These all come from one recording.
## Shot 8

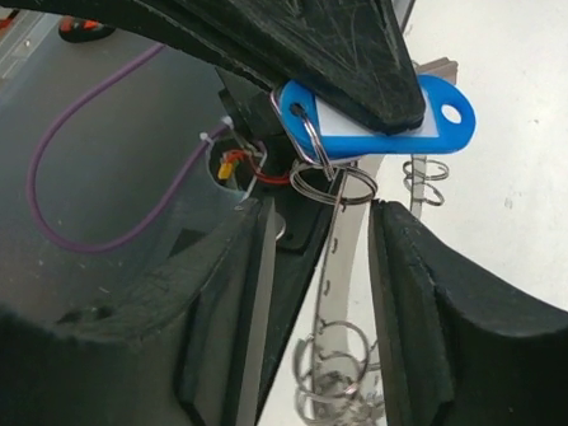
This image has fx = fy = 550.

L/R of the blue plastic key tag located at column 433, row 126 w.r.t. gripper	right
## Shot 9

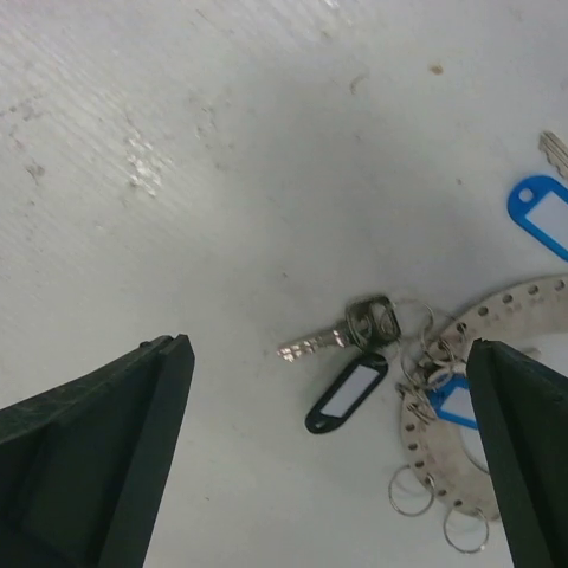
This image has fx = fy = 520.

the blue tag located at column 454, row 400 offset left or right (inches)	2 to the right
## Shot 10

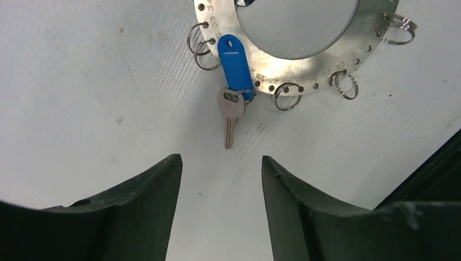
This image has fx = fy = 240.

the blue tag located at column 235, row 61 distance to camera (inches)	6
